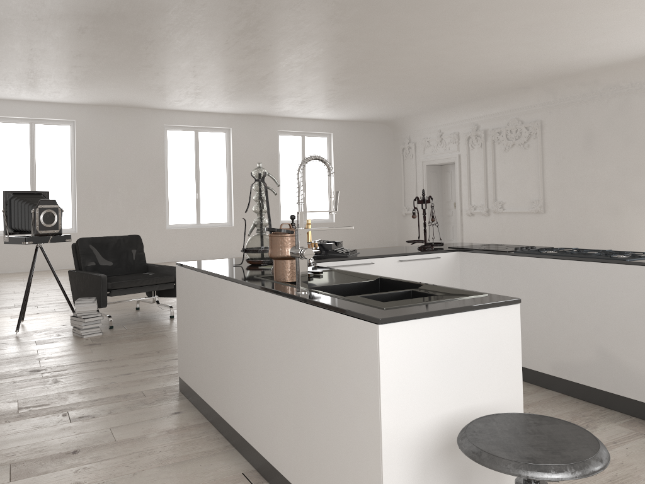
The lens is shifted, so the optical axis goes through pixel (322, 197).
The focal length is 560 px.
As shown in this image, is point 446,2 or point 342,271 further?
point 446,2

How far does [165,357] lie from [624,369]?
3.47 metres

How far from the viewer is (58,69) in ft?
32.4

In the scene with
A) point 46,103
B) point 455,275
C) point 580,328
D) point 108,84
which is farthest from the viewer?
point 46,103

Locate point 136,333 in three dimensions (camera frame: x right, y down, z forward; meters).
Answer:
(-1.92, 1.40, 5.74)

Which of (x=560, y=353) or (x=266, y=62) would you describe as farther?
(x=266, y=62)

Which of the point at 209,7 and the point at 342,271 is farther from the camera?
the point at 209,7

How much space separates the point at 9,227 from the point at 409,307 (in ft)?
18.7

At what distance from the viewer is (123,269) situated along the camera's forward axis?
6765 mm

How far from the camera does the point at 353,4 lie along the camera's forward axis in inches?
279

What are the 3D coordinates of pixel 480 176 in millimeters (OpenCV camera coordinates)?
(4063, -546, 14282)

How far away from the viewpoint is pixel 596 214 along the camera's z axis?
37.7 feet

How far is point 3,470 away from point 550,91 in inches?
479

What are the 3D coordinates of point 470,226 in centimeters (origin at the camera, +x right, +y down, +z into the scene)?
(389, 76, 1462)

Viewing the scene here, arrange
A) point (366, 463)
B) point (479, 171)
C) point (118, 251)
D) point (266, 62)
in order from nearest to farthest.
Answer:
point (366, 463) < point (118, 251) < point (266, 62) < point (479, 171)

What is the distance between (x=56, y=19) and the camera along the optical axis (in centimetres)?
733

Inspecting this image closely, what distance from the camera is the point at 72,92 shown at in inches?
462

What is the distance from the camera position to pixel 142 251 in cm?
705

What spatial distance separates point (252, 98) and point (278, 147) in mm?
2939

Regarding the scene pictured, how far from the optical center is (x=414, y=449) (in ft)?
5.87

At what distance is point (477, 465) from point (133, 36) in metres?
7.78

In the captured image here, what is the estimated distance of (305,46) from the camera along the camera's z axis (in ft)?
29.0

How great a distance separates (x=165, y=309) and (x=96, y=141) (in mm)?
7465
